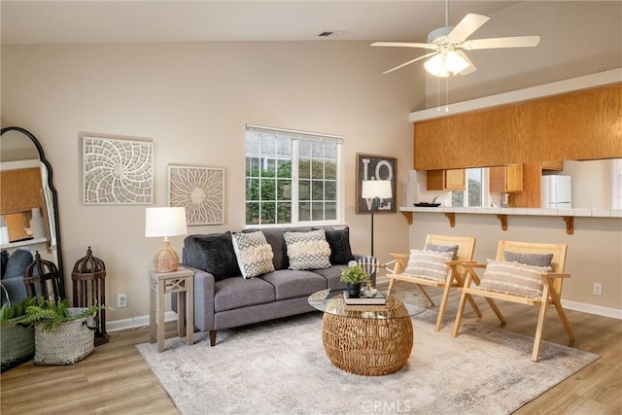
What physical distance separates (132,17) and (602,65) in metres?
4.75

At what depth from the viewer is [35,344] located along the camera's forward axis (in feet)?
9.63

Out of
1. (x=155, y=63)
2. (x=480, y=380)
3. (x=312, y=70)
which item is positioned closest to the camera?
(x=480, y=380)

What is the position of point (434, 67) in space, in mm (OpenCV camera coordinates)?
(940, -1062, 3041)

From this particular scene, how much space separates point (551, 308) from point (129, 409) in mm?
4304

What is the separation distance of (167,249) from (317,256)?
5.03 feet

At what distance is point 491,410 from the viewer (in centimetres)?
229

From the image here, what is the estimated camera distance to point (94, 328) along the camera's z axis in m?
3.12

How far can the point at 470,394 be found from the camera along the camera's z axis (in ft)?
8.10

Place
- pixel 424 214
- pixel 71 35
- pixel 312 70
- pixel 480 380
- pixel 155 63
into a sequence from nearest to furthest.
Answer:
1. pixel 480 380
2. pixel 71 35
3. pixel 155 63
4. pixel 312 70
5. pixel 424 214

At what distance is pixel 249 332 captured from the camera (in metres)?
3.58

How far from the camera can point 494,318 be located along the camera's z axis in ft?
13.3

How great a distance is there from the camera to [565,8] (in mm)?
4680

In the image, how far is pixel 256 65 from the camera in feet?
14.8

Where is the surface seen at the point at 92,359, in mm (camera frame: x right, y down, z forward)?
(-1640, 1140, 3014)

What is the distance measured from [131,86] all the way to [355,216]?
10.4 ft

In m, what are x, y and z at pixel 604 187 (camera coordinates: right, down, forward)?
(4.19, -0.29, 5.71)

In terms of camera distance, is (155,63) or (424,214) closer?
(155,63)

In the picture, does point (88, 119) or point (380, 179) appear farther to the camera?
point (380, 179)

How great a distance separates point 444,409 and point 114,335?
2793mm

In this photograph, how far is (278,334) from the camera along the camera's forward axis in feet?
11.5

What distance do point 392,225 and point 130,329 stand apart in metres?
3.76

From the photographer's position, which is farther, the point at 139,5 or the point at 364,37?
the point at 364,37
